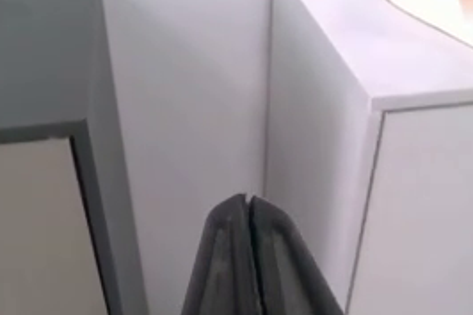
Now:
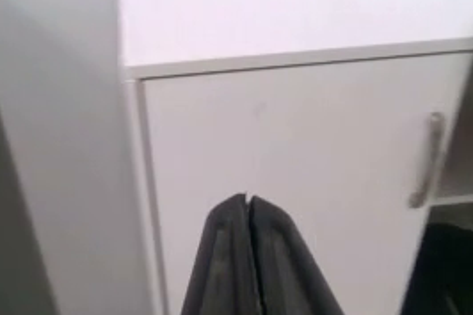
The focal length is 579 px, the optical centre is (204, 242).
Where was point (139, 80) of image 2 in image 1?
[383, 112]
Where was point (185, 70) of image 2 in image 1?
[435, 101]
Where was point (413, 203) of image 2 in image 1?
out of view
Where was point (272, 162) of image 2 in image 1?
out of view
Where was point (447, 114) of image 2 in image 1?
out of view
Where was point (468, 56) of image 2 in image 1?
out of view
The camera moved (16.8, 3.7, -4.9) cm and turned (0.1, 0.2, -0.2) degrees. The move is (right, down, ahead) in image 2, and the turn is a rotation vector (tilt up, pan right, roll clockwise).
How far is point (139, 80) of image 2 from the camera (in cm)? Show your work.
Match in image 1: (383, 112)
Lens distortion: small
With the camera's turn undone = (383, 112) rotated by (-0.1, -0.2, 0.2) degrees = (381, 114)
Parallax in x = 381 - 139 = 242 px
Pixels from centre = 381 - 204 = 177 px
Depth = (focal length * move right - pixels from centre * move ahead) / parallax = (579 * 16.8 - 177 * (-4.9)) / 242 = (9727.2 - (-867.3)) / 242 = 10594.5 / 242 = 43.8 cm
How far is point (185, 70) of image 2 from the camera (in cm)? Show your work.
Match in image 1: (435, 101)
Lens distortion: small
With the camera's turn undone = (435, 101) rotated by (-0.1, -0.2, 0.2) degrees = (433, 103)
Parallax in x = 433 - 185 = 248 px
Pixels from centre = 433 - 204 = 229 px
Depth = (focal length * move right - pixels from centre * move ahead) / parallax = (579 * 16.8 - 229 * (-4.9)) / 248 = (9727.2 - (-1122.1)) / 248 = 10849.3 / 248 = 43.7 cm
